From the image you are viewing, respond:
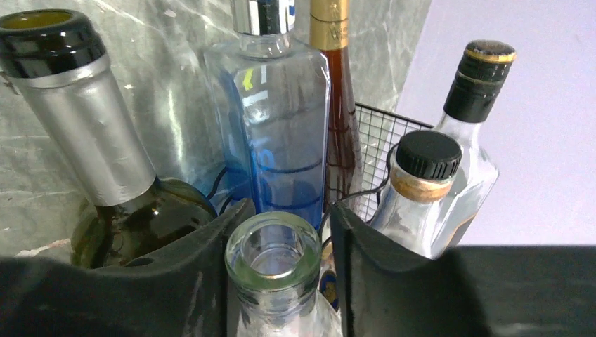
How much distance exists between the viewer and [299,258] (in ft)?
0.338

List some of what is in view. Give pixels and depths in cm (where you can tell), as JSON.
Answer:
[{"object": "clear wine bottle", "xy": [272, 256]}, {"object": "dark green bottle", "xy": [99, 140], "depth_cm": 11.3}, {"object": "wire rack", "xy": [377, 137]}]

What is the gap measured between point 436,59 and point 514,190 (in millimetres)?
252

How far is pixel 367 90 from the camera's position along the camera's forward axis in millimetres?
433

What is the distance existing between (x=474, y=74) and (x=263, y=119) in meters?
0.132

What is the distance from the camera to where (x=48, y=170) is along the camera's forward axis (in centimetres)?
15.8

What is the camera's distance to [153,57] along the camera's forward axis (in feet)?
0.585

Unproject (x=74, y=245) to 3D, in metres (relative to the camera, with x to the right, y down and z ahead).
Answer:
(-0.108, 0.037, 0.142)

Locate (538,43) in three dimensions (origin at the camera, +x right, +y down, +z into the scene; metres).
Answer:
(0.344, -0.182, 0.442)

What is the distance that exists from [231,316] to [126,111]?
3.47 inches

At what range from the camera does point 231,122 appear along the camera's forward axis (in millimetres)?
184

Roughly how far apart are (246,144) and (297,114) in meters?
0.036

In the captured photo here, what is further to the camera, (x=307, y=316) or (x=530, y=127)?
(x=530, y=127)

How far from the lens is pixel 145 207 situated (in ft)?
0.446

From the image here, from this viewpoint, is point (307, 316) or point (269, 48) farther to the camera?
point (269, 48)

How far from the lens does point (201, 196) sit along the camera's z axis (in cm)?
17.4

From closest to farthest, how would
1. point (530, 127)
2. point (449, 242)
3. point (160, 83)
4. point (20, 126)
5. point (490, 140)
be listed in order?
point (20, 126) → point (160, 83) → point (449, 242) → point (530, 127) → point (490, 140)

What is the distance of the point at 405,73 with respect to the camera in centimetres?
53.0
